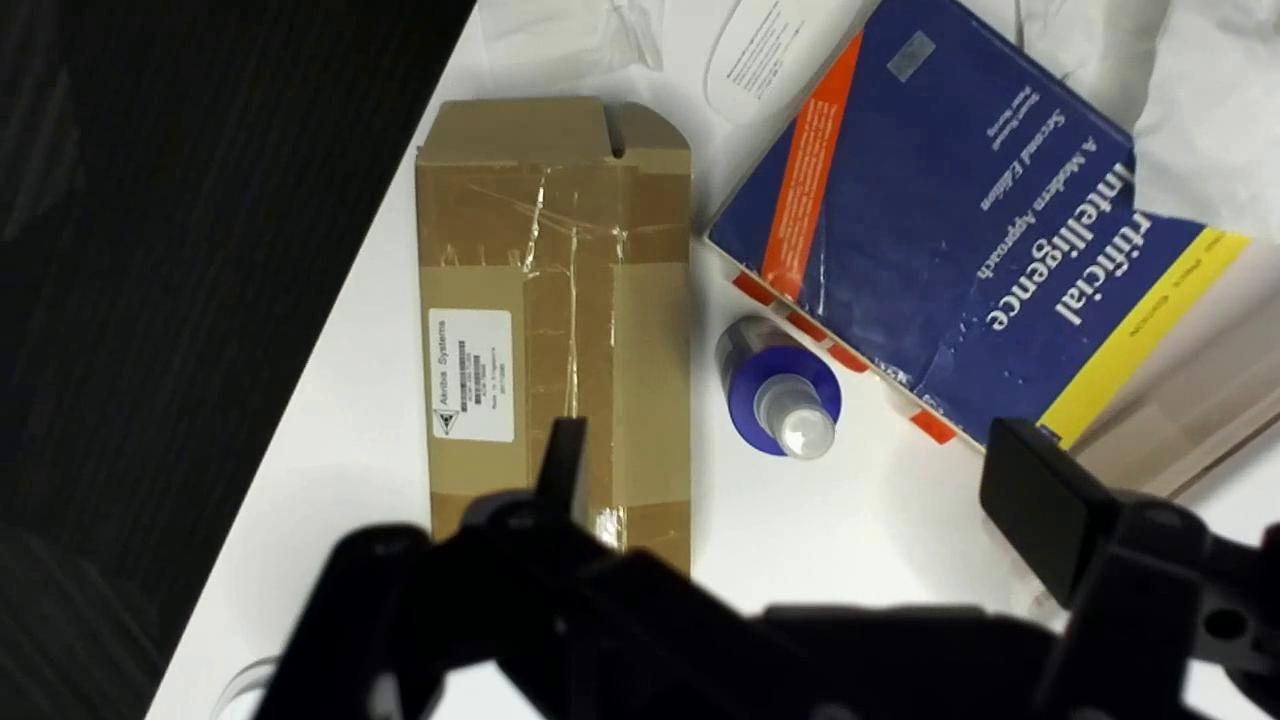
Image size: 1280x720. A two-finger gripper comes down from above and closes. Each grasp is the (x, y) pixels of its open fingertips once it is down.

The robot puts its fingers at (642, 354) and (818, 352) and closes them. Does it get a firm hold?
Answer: No

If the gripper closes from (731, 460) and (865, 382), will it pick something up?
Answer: Yes

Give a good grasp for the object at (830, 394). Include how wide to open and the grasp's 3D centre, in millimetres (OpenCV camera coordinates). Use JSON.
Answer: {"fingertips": [[719, 433], [863, 393]], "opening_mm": 60, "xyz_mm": [59, 21, 299]}

